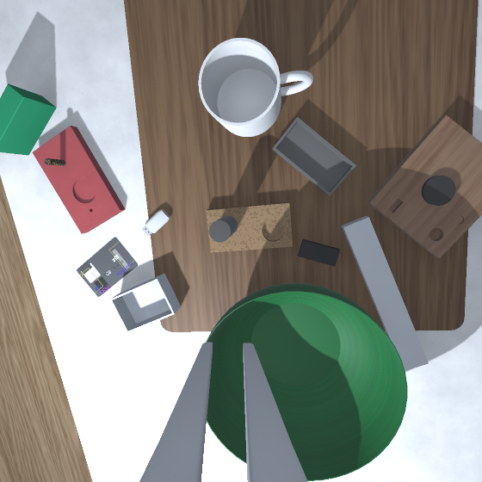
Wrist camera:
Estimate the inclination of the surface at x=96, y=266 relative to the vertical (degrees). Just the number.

90

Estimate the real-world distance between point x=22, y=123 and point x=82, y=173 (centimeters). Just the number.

9.2

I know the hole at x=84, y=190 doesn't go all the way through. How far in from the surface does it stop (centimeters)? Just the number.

0.4

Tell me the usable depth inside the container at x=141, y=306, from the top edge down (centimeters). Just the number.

2.7

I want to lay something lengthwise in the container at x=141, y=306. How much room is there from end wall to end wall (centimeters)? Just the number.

7.4

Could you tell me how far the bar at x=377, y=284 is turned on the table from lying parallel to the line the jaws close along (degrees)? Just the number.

64

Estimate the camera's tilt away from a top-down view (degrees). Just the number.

12

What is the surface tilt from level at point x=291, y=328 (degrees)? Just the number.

0

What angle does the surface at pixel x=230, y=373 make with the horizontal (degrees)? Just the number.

53

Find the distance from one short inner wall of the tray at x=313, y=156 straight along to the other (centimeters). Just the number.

8.8

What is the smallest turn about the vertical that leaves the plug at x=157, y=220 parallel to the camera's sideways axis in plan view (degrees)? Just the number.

41

